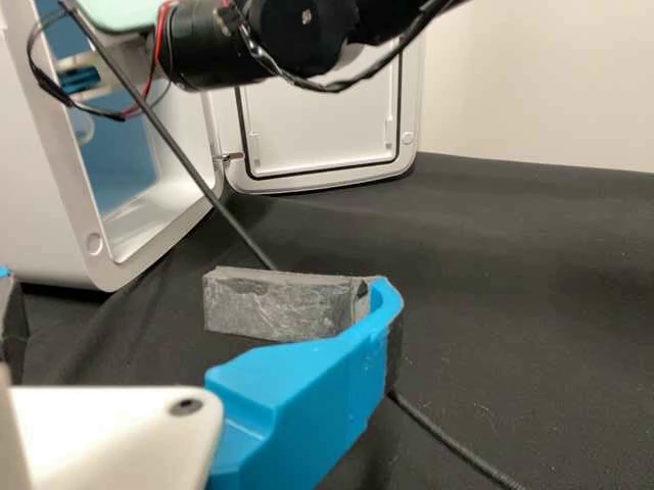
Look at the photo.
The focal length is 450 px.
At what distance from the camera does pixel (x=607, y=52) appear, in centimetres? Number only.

58.6

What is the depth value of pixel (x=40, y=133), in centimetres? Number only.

33.0

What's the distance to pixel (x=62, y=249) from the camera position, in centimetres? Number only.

37.3

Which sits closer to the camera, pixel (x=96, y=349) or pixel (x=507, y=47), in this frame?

pixel (x=96, y=349)

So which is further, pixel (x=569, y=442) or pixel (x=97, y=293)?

pixel (x=97, y=293)

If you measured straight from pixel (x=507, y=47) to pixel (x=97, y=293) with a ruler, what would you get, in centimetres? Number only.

58.9

